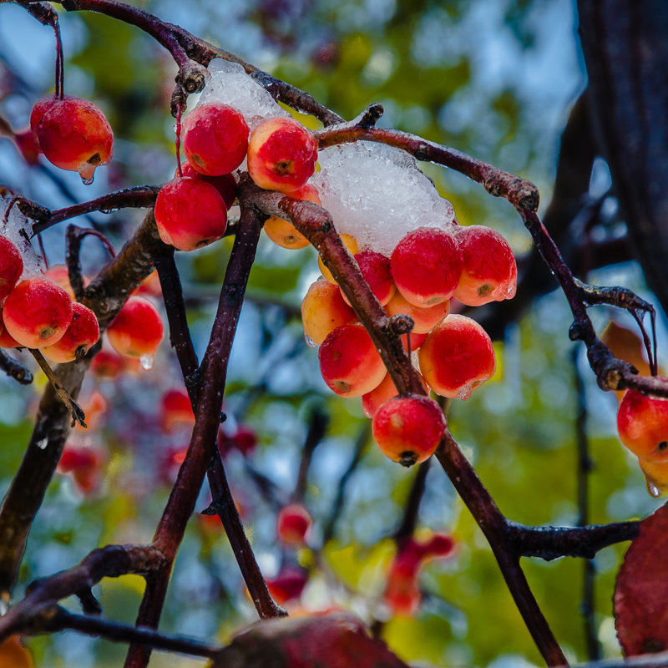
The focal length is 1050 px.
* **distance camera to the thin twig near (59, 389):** 158 mm.
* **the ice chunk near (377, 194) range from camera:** 176 mm.
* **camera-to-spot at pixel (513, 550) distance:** 145 mm.
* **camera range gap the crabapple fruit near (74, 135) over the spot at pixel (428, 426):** 43 mm.
